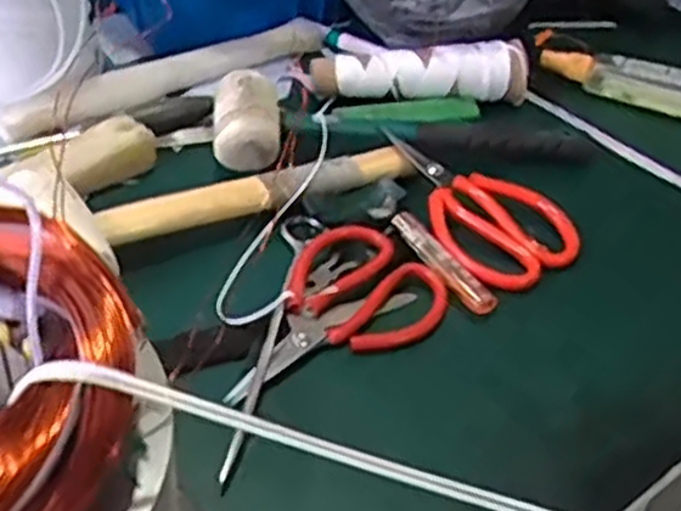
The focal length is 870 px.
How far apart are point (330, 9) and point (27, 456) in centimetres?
62.4

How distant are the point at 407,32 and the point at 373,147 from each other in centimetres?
13.2

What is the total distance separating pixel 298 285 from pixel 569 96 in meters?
0.355

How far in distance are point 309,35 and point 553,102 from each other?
221 millimetres

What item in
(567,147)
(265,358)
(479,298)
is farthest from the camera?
(567,147)

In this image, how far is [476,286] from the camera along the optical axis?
1.784 ft

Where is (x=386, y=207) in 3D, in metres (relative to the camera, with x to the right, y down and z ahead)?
(0.031, -0.033, 0.604)

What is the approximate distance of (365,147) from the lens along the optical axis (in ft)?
2.074

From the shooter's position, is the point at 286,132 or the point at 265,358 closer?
the point at 265,358

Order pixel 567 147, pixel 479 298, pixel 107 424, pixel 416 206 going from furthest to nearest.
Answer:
pixel 567 147, pixel 416 206, pixel 479 298, pixel 107 424

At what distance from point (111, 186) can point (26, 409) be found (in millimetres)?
404

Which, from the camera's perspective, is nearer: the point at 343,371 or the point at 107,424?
the point at 107,424

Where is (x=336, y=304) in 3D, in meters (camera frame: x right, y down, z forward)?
(-0.003, 0.030, 0.528)

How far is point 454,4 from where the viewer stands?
669 mm

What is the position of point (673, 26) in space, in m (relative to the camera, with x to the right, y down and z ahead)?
(0.314, -0.217, 0.839)

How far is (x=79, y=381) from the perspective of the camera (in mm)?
230

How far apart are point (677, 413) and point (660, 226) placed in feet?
0.515

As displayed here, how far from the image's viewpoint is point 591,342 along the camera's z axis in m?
0.539

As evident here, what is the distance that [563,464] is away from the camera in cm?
49.2

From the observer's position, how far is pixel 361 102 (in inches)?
28.04

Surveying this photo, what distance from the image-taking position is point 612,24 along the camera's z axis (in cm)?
85.8

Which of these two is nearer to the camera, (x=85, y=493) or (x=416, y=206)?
(x=85, y=493)

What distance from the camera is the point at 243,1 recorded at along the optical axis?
721 mm
